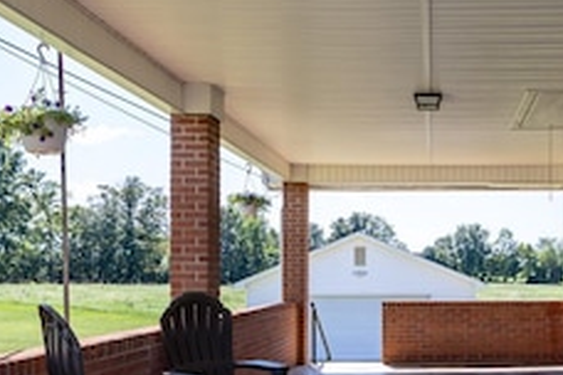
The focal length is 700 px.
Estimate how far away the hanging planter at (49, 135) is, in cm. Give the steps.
Endpoints: (20, 136), (68, 136)
Real span: about 30.3 cm
Span in pixels = 68 - 20 = 48 px
Depth = focal length * real span / span in pixels = 700 * 30.3 / 48 = 441.9 cm
